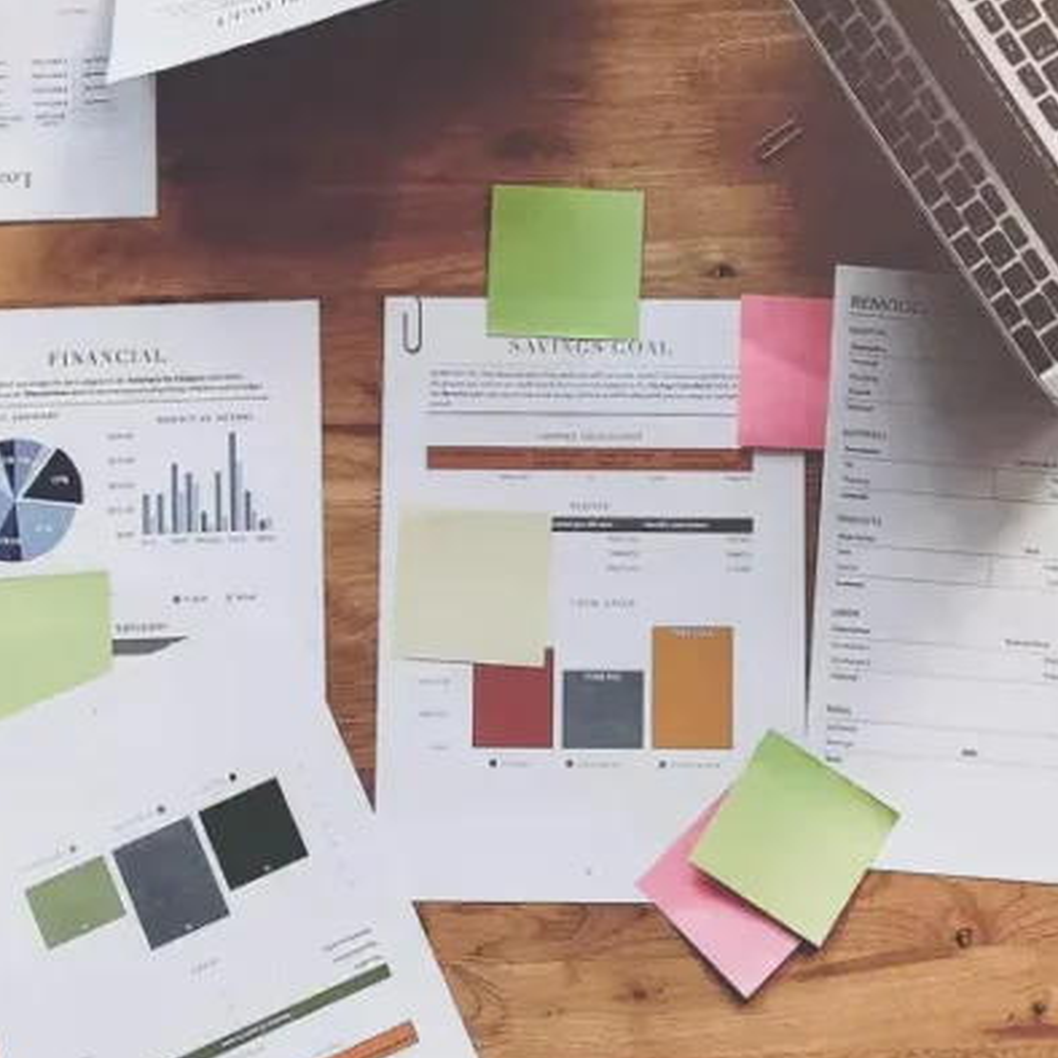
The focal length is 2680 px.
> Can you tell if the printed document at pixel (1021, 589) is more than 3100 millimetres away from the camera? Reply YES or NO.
NO.
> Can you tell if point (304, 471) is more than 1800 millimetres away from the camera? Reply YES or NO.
NO.
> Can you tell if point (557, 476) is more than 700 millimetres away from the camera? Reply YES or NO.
YES.
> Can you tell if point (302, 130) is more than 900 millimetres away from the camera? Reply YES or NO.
YES.
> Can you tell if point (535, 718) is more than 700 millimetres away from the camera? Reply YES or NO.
YES.
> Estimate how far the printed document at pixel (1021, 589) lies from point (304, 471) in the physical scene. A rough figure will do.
36 centimetres.
